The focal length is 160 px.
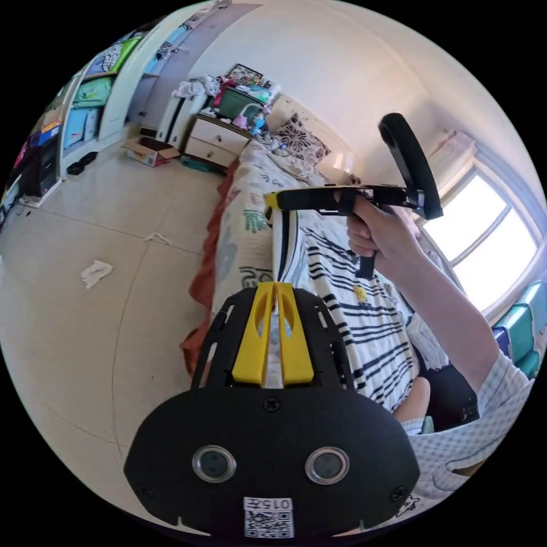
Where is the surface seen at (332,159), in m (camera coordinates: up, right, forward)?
(1.472, 0.693, 1.583)

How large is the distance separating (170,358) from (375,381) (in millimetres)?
635

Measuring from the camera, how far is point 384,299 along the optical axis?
0.56 meters

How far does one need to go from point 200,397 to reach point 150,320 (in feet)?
2.09

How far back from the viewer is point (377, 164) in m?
1.67

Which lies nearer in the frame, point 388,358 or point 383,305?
point 388,358

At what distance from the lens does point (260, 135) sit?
1.08 m

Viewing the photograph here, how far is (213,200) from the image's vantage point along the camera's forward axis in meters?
1.03

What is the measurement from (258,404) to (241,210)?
0.46 m

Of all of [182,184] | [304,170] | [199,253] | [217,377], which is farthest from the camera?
[304,170]

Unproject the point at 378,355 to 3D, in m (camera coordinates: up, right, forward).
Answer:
(-0.197, 0.261, 0.334)

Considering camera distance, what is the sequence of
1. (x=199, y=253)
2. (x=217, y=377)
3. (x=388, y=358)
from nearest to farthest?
(x=217, y=377) < (x=388, y=358) < (x=199, y=253)

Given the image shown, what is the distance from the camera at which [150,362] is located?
410 mm

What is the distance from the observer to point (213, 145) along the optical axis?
100.4 cm

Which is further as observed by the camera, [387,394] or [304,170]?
[304,170]

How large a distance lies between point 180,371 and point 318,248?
63.2 centimetres

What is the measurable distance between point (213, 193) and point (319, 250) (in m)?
1.06

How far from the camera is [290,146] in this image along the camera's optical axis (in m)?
1.21

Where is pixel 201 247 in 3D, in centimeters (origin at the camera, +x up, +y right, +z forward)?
(16.5, -39.8, 78.2)

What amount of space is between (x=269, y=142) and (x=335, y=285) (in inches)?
54.04

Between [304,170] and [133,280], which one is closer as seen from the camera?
[133,280]

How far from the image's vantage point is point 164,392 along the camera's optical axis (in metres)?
0.38

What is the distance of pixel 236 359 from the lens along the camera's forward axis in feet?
0.22
